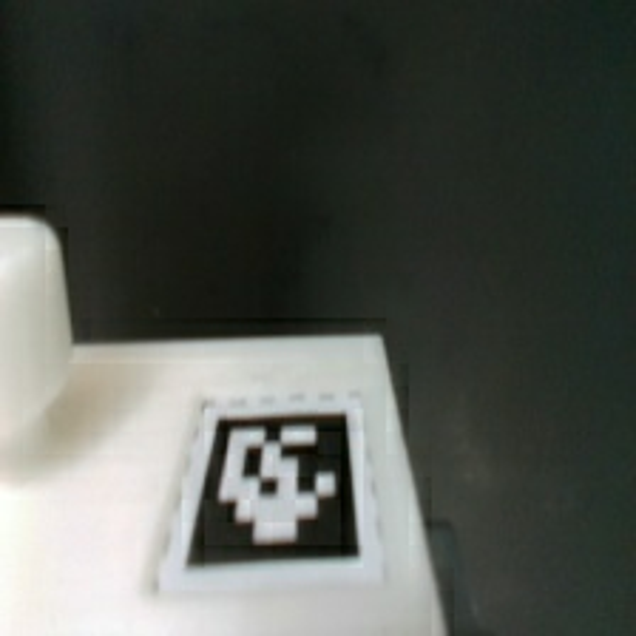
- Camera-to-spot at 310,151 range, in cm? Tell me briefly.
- 12.9 centimeters from the camera.
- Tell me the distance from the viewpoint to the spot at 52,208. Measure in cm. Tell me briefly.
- About 12.9 centimeters from the camera.
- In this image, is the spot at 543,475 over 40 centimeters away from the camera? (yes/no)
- No.
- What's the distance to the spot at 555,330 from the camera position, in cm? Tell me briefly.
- 14.2 centimeters or so.
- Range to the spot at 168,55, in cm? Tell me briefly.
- Roughly 12.2 centimeters from the viewpoint.
